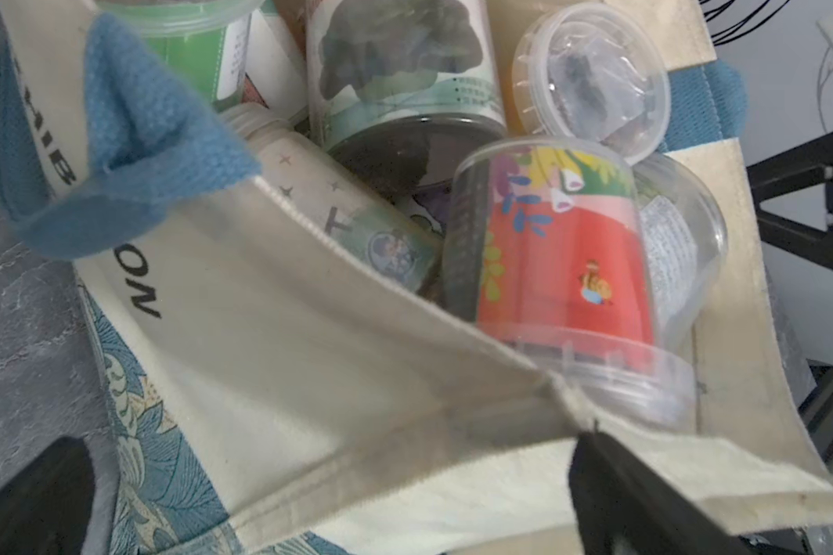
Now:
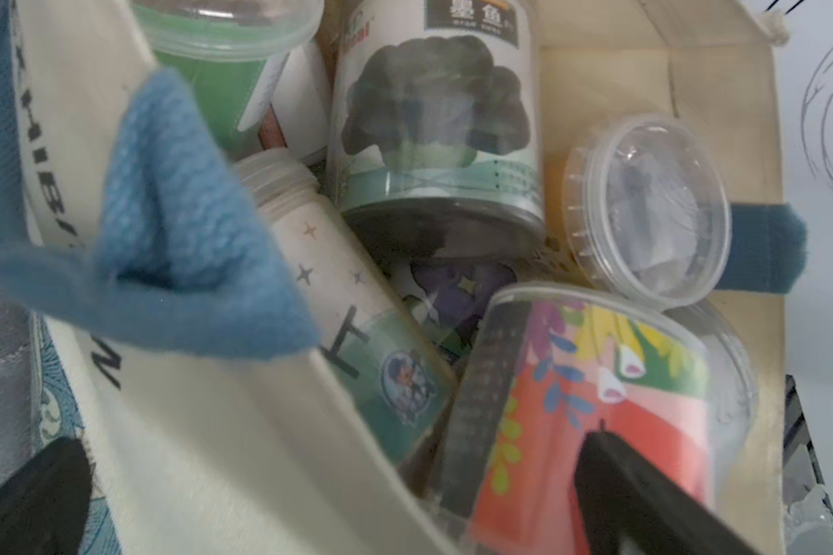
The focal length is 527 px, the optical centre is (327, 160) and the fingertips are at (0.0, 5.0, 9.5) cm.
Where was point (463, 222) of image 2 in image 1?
[434, 137]
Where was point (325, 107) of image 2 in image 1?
[301, 72]
